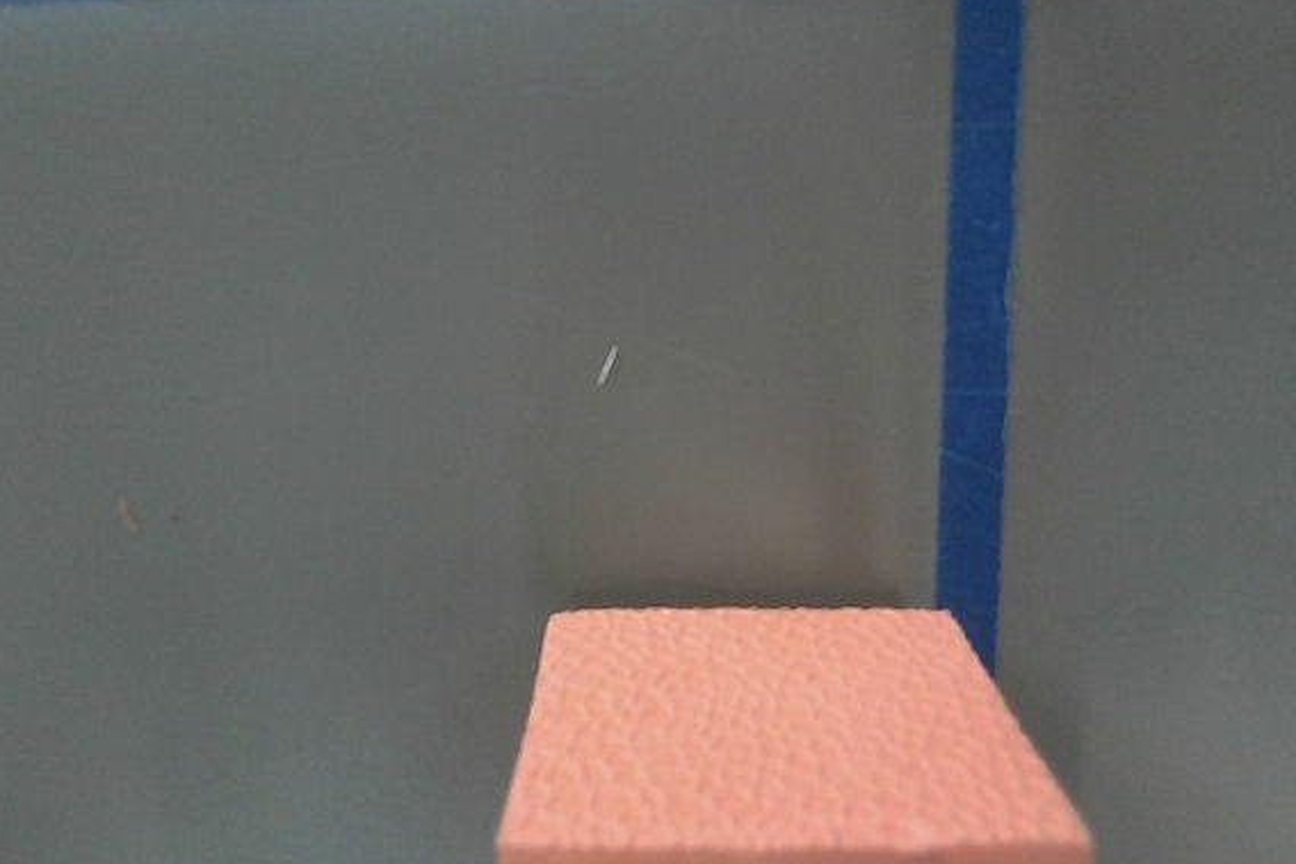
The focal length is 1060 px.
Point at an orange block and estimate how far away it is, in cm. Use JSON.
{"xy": [783, 819], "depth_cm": 11.6}
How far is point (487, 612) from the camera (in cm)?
16.6
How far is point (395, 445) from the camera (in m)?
0.161
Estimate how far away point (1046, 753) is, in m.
0.170
